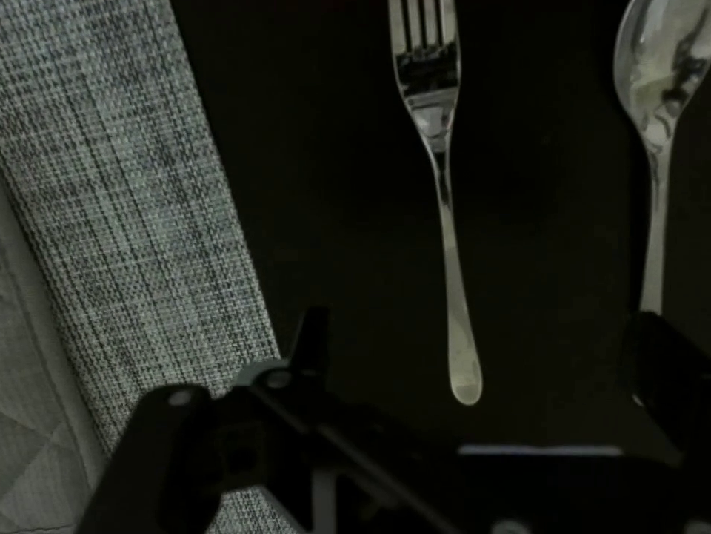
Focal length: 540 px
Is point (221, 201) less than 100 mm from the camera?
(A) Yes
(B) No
B
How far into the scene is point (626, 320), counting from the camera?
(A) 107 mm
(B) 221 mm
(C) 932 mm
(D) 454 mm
B
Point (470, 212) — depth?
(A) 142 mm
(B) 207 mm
B
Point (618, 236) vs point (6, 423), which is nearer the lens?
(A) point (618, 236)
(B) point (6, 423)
A
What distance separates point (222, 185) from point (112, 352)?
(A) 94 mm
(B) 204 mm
A
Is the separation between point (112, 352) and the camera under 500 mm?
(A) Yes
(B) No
A
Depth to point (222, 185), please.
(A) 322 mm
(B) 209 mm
B
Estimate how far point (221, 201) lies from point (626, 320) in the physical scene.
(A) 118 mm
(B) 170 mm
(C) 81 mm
B
